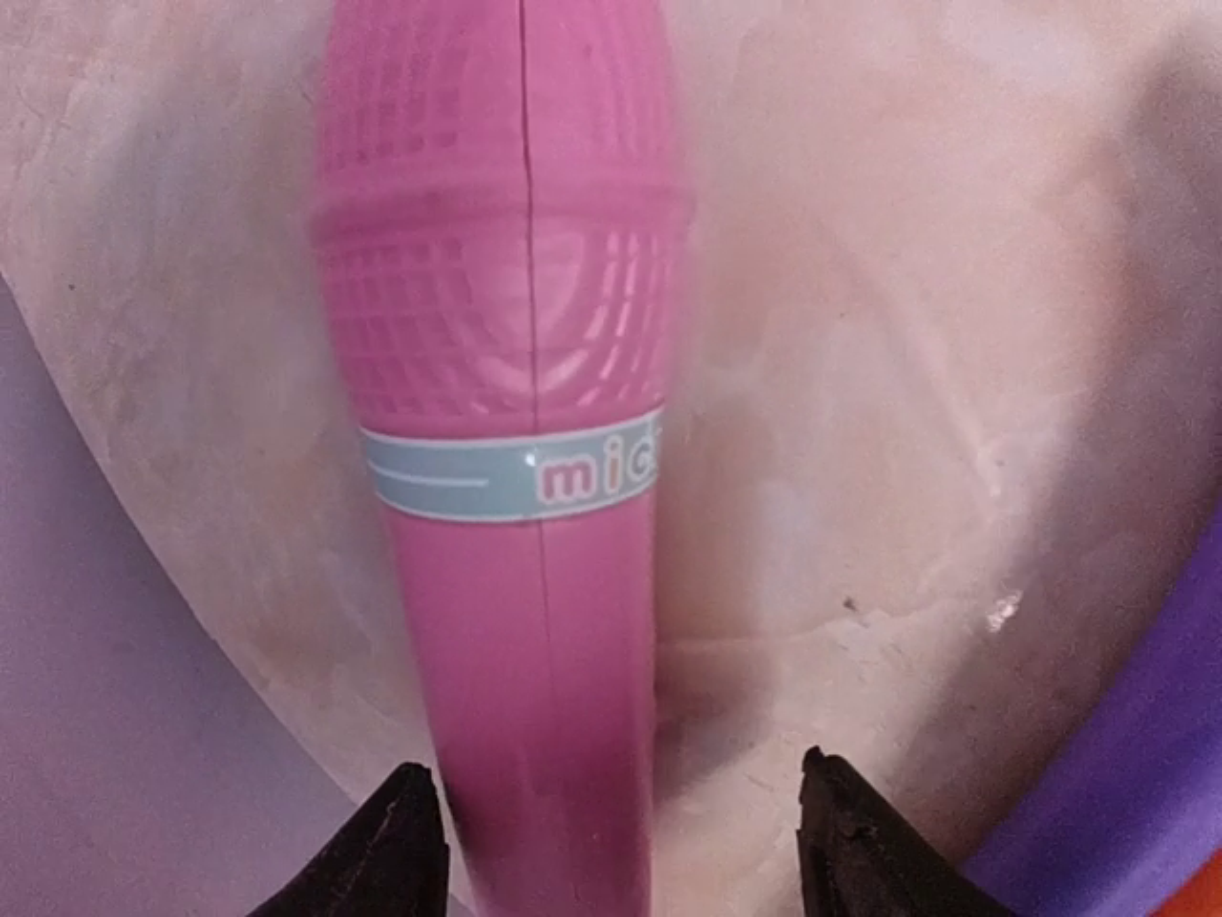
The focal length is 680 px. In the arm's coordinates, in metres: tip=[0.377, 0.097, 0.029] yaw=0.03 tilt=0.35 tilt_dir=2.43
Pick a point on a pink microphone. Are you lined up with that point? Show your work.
Pink microphone: at (503, 214)
Where the gripper would land: (621, 793)
Offset right in the image ≈ -0.005 m
Offset up in the image ≈ 0.079 m
Image right, in the arm's axes = (cos(yaw), sin(yaw)) = (cos(0.03), sin(0.03)) = (1.000, 0.030)
Image up, in the arm's axes = (-sin(yaw), cos(yaw)) = (-0.030, 1.000)
Move = offset right * image right + offset up * image up = -0.005 * (1.000, 0.030) + 0.079 * (-0.030, 1.000) = (-0.007, 0.079) m
Goal = tip + move = (0.377, 0.097) + (-0.007, 0.079) = (0.370, 0.176) m
Length of the move = sqrt((-0.007)^2 + 0.079^2) = 0.079 m
Lined up (within 0.02 m)? 0.079 >= 0.02, so no
